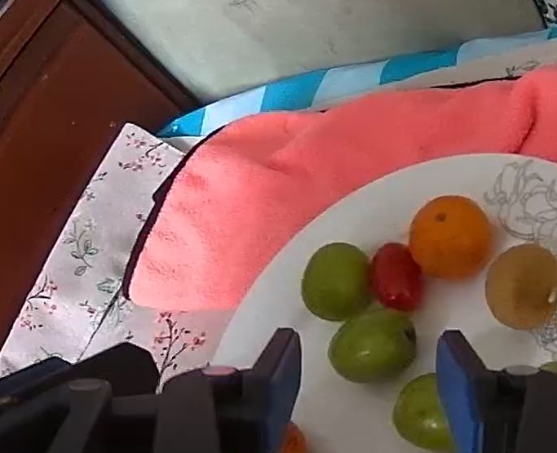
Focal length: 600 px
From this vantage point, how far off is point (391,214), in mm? 267 millimeters
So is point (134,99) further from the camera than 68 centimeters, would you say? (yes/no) no
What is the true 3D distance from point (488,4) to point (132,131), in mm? 291 millimeters
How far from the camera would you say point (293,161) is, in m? 0.324 meters
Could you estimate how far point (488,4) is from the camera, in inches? 12.5 inches
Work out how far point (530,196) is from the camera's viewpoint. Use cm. 22.2 centimeters
